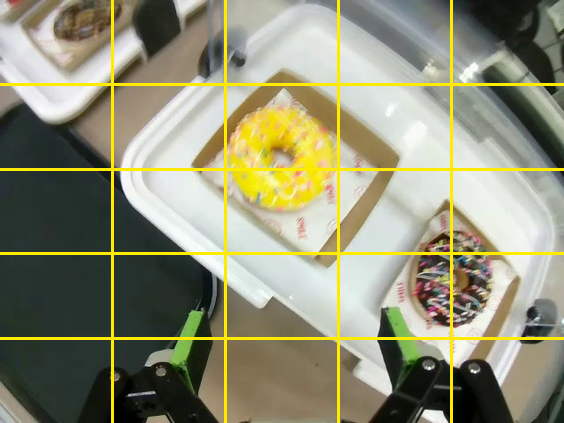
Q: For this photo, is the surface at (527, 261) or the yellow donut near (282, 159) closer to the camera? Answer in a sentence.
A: Comparing how far the surface at (527, 261) and the yellow donut near (282, 159) are from the camera, the nearer is the yellow donut near (282, 159).
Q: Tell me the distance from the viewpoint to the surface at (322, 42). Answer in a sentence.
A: The image puts the surface at (322, 42) at a depth of 0.331 metres.
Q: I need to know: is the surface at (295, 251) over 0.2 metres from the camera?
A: yes
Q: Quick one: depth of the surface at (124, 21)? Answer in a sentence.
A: Relative to the camera, the surface at (124, 21) sits at a depth of 0.284 metres.
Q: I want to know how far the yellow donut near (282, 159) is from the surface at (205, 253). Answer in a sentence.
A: The distance separating the yellow donut near (282, 159) and the surface at (205, 253) is roughly 0.102 metres.
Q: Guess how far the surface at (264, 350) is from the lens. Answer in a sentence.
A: From the lens, the surface at (264, 350) is about 0.266 metres away.
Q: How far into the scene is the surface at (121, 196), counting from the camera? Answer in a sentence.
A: In this image, the depth of the surface at (121, 196) is roughly 0.272 metres.
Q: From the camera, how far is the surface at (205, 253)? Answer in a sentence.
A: The image puts the surface at (205, 253) at a depth of 0.254 metres.
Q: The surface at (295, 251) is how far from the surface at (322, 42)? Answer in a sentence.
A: Taking depth into account, the surface at (322, 42) and the surface at (295, 251) are 0.242 metres apart.
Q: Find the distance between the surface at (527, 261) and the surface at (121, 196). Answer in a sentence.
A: The distance from the surface at (527, 261) to the surface at (121, 196) is 0.469 metres.
